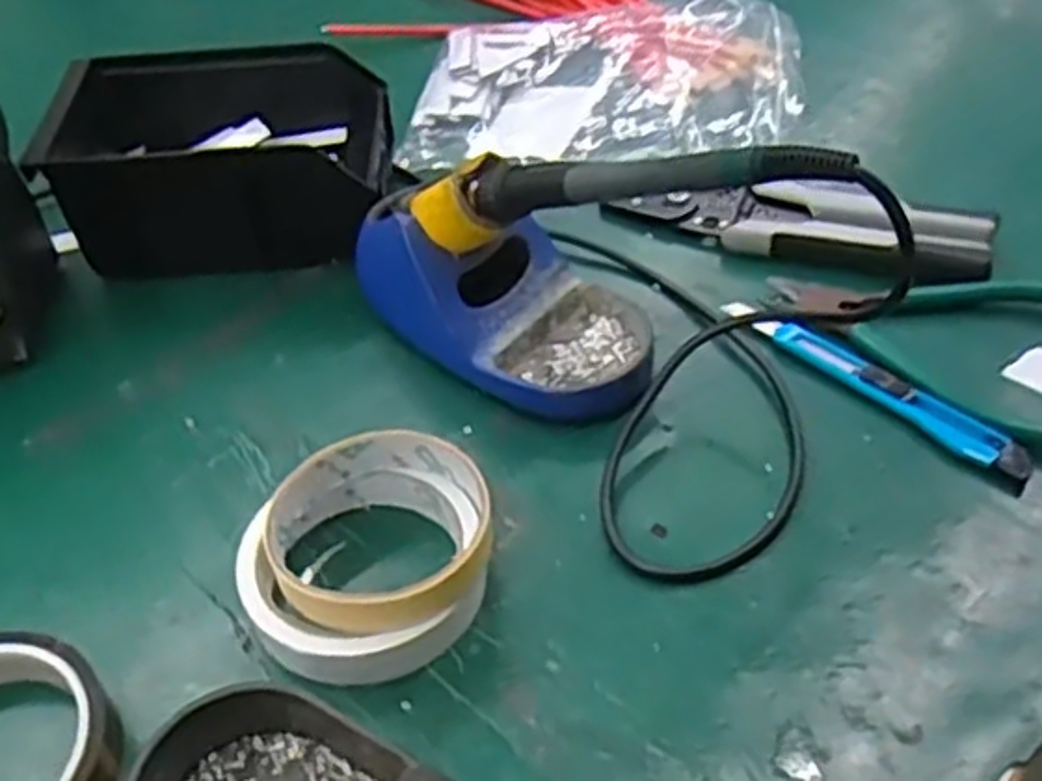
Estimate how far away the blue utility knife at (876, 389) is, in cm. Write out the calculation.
Edges: (756, 322), (1032, 474)
Physical size across the line of sight ≈ 14.1 cm
Apparent size = sqrt((1032 - 756)^2 + (474 - 322)^2) = 315 px
Focal length ≈ 1070 px
Distance = focal length * physical size / apparent size = 1070 * 14.1 / 315 = 47.9 cm
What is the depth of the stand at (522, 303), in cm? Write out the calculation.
Edges: (409, 188), (606, 418)
Physical size across the line of sight ≈ 13.8 cm
Apparent size = sqrt((606 - 409)^2 + (418 - 188)^2) = 303 px
Distance = focal length * physical size / apparent size = 1070 * 13.8 / 303 = 48.7 cm
